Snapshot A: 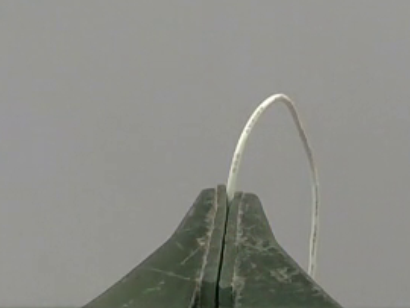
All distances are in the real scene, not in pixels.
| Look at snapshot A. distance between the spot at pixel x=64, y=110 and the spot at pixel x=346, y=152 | 30 centimeters |
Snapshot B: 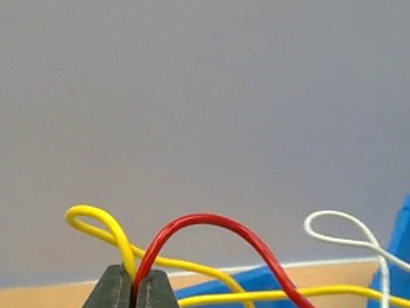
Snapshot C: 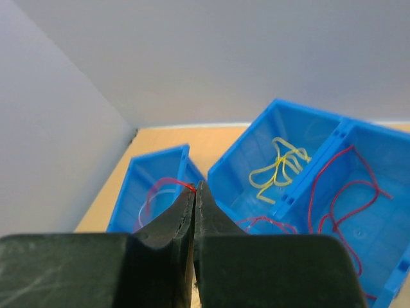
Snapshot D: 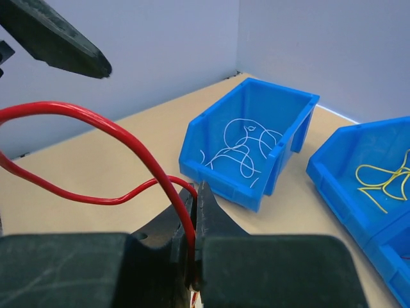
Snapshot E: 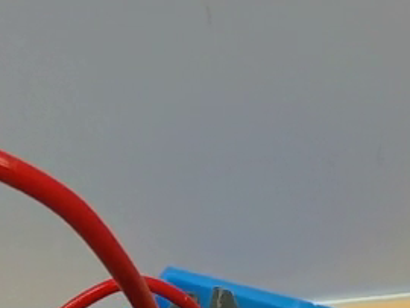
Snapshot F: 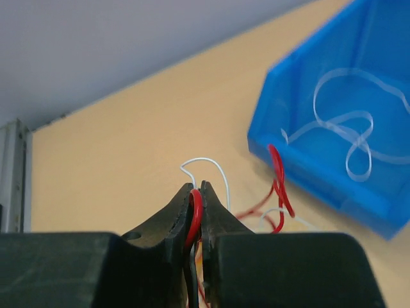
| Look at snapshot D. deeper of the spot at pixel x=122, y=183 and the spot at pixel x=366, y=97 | the spot at pixel x=366, y=97 |
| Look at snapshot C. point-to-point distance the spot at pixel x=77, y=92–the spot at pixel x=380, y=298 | 80 centimeters |
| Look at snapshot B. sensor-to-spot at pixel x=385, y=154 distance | 68 centimeters |
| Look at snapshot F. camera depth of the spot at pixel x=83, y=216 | 30 centimeters |
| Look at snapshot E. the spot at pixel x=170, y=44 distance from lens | 46 centimeters |
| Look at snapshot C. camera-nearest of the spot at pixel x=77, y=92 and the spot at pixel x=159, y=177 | the spot at pixel x=159, y=177 |
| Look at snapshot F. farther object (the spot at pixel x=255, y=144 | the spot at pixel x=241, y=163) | the spot at pixel x=241, y=163 |
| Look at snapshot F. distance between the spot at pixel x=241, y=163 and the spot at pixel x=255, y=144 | 5 centimeters |
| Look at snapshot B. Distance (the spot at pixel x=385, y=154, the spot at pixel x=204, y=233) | 24 centimeters |
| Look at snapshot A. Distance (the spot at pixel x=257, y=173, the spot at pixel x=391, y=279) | 19 centimeters |
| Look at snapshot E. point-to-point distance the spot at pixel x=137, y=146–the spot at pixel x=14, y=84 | 11 centimeters |
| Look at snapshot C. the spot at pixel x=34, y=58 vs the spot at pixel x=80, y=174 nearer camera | the spot at pixel x=34, y=58 |
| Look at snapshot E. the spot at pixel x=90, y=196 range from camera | 57 centimeters |
